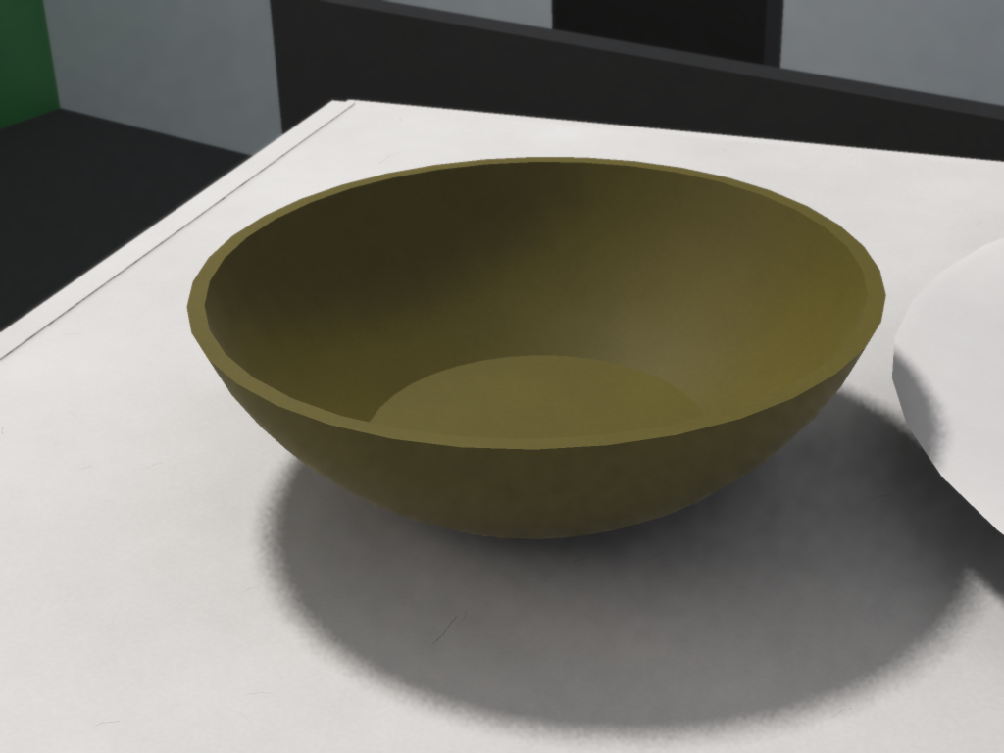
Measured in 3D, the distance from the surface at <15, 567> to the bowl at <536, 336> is 4.4 inches.
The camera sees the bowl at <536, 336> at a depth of 12.9 inches.
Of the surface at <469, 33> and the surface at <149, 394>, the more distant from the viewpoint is the surface at <469, 33>.
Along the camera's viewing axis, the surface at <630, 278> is 12.9 inches out.
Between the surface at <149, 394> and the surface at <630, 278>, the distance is 3.9 inches.
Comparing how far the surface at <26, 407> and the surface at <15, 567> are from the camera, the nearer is the surface at <15, 567>.
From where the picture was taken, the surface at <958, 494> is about 11.2 inches away.
